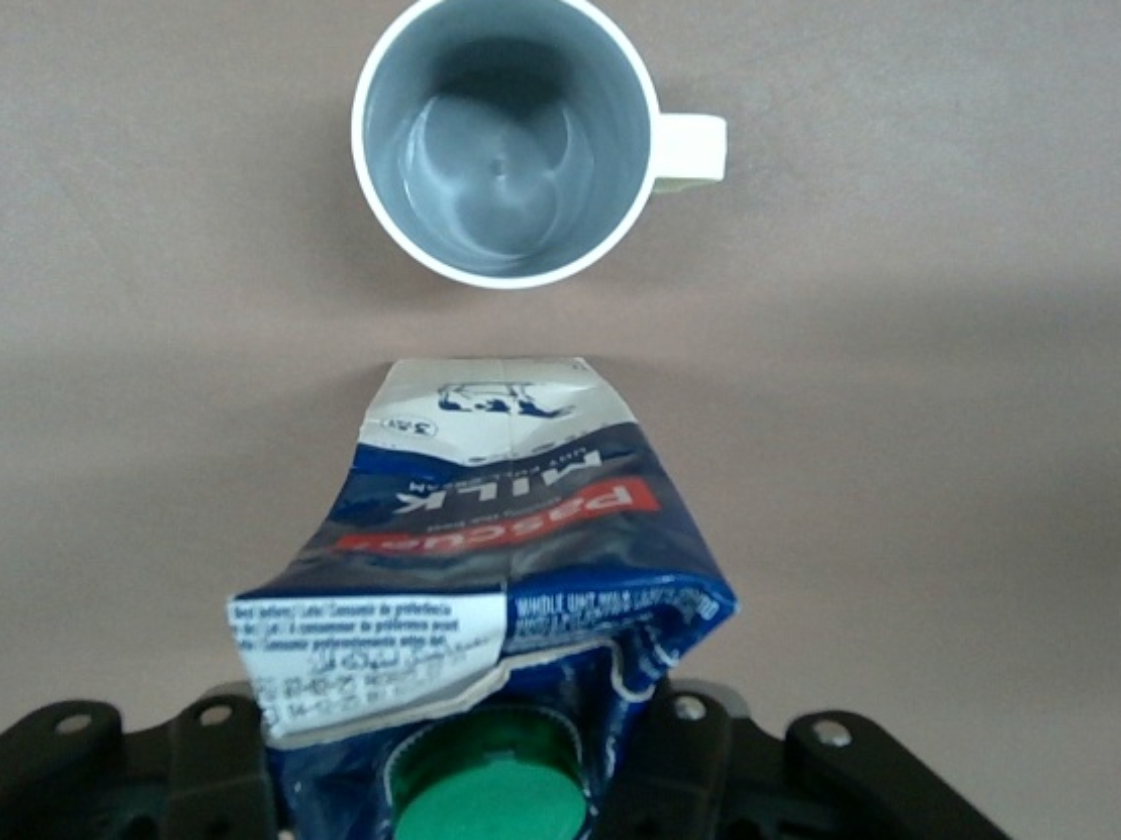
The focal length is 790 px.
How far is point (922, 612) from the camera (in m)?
0.34
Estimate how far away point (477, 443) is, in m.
0.17
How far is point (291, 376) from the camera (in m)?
0.30
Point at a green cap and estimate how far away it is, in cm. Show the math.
Location: (485, 784)
Endpoints: (388, 781), (580, 781)
Span in pixels = 580 − 388 = 192 px
Actual span ≈ 2.7 cm
Depth = focal length × actual span ÷ span in pixels = 790 × 2.7 ÷ 192 = 11.1 cm
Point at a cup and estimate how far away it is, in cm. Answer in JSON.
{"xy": [518, 144], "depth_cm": 29.9}
